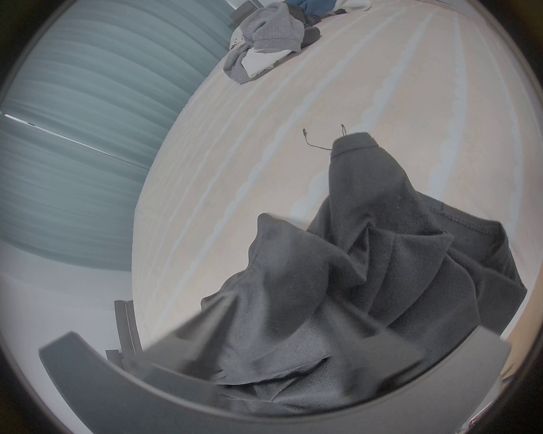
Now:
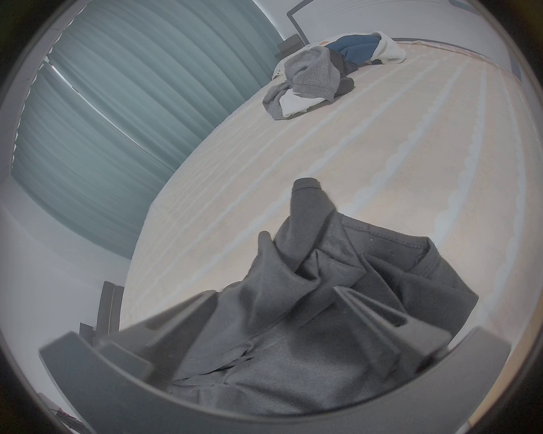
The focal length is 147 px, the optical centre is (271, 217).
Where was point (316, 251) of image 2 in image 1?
moved
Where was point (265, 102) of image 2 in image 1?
[226, 69]
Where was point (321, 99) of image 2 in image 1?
[288, 51]
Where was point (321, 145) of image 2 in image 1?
[297, 94]
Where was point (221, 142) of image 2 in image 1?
[188, 123]
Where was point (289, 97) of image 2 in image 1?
[252, 56]
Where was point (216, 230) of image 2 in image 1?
[202, 212]
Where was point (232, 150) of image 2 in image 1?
[201, 127]
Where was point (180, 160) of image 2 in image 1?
[152, 155]
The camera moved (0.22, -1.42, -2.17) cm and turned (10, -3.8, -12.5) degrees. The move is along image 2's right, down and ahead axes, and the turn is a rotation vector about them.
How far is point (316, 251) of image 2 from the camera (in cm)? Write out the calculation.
In image 1: it moved, so can't triangulate
Depth: about 12.9 cm
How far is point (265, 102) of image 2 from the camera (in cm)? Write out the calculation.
In image 1: (226, 69)
Lens distortion: too large to triangulate
Depth: about 36.7 cm
